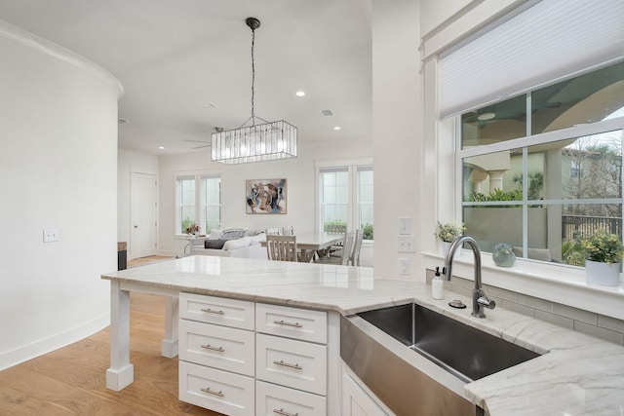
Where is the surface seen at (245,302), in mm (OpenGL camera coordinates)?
(-377, -533, -1606)

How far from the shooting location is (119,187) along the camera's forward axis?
7020 millimetres

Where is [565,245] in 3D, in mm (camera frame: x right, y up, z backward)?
(1092, -160, -1229)

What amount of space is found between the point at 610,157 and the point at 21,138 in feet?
13.1

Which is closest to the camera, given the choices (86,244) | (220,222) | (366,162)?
(86,244)

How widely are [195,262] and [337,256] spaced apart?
110 inches

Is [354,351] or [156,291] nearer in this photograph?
[354,351]

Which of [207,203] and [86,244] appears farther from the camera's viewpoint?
[207,203]

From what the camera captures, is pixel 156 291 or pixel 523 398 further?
pixel 156 291

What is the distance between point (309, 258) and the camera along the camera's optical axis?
15.8ft

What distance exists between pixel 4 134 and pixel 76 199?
0.79 meters

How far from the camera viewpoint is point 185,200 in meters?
8.16

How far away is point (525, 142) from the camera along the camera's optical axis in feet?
4.45

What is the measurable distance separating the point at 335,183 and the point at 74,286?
4919mm

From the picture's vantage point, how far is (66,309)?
2.86m

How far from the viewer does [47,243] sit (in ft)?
8.91

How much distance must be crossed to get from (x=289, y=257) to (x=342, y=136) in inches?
134

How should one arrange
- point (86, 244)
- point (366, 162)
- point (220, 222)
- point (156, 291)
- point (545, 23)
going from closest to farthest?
point (545, 23), point (156, 291), point (86, 244), point (366, 162), point (220, 222)

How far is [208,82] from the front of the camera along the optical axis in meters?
3.56

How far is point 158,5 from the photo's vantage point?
2.21 m

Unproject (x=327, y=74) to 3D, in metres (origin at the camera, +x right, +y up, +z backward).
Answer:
(0.18, 1.56, -3.33)

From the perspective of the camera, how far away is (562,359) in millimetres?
837

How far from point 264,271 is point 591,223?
182cm
